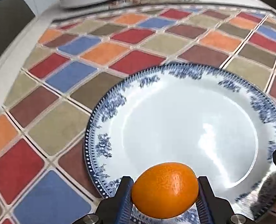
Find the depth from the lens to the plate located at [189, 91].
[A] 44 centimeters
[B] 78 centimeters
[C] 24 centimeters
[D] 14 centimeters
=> [C] 24 centimeters
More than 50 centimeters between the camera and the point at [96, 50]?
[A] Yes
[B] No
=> [B] No
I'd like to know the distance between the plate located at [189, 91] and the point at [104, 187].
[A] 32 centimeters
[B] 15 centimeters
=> [B] 15 centimeters
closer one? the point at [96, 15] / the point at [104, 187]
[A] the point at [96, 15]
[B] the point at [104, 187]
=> [B] the point at [104, 187]
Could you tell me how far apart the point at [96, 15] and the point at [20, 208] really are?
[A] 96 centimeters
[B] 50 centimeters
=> [B] 50 centimeters
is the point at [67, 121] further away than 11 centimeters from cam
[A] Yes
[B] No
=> [A] Yes
